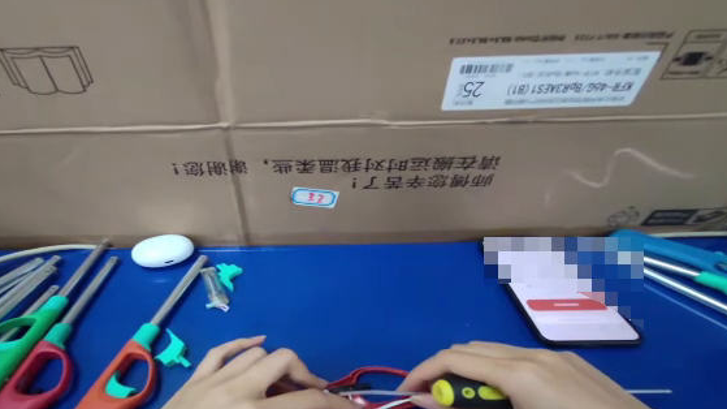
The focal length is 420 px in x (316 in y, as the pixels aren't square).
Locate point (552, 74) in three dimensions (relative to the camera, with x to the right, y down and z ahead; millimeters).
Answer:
(132, -122, 341)

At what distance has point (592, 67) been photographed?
34.3cm

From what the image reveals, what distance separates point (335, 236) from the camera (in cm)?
44.0

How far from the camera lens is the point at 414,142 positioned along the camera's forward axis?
36.9 centimetres

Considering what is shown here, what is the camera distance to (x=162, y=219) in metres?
0.400

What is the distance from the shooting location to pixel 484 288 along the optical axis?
1.288 feet

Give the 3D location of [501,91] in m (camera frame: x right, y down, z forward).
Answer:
(0.100, -0.110, 0.346)

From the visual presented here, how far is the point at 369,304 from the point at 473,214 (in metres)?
0.165

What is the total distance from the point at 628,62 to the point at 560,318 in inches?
10.06

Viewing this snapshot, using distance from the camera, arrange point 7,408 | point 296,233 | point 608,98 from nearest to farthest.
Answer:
point 7,408 < point 608,98 < point 296,233

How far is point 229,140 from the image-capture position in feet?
1.134

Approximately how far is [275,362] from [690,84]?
39.9 centimetres

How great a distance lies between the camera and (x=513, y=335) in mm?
337

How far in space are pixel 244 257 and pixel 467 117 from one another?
10.44 inches

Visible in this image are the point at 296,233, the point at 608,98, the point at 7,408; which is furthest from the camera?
the point at 296,233

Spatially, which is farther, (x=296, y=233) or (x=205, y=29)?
(x=296, y=233)

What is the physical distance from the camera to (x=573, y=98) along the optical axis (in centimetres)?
35.8

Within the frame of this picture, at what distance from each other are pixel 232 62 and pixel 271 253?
236 millimetres

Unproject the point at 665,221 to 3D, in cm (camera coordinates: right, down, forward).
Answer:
(31.0, 2.8, 49.3)

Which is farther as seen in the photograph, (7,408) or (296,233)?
(296,233)

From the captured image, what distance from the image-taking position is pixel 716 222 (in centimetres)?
51.0

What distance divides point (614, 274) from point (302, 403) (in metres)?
0.303
